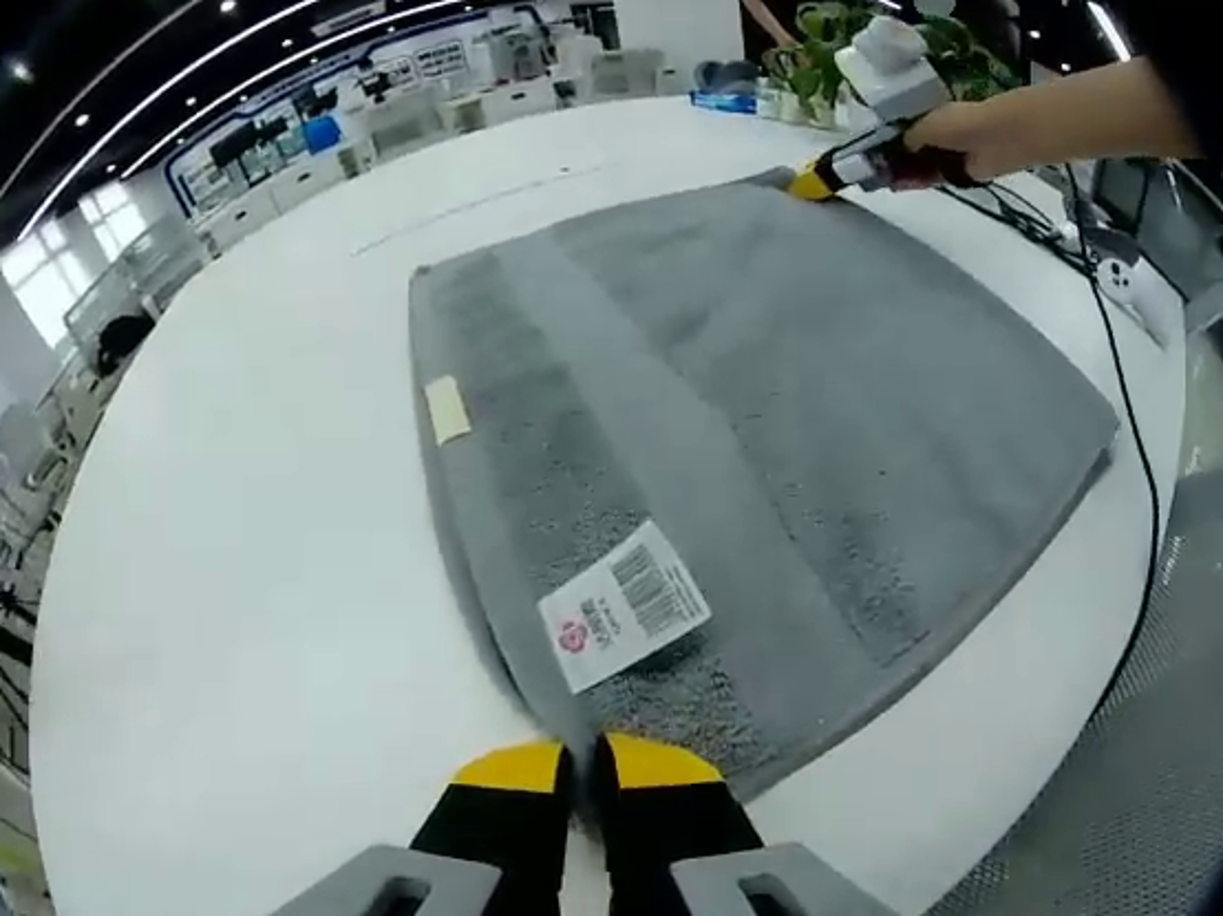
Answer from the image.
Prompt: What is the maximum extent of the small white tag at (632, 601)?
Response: About 4.7 centimetres.

